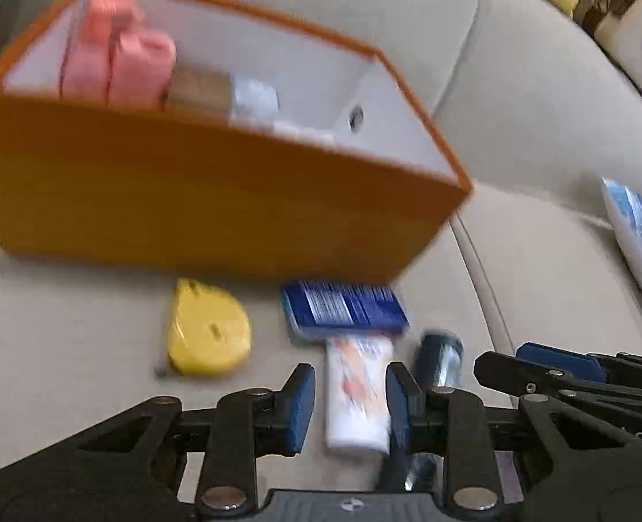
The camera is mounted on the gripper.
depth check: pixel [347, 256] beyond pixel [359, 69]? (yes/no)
No.
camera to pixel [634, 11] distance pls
47.8 cm.
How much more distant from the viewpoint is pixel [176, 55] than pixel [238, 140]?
14.1 cm.
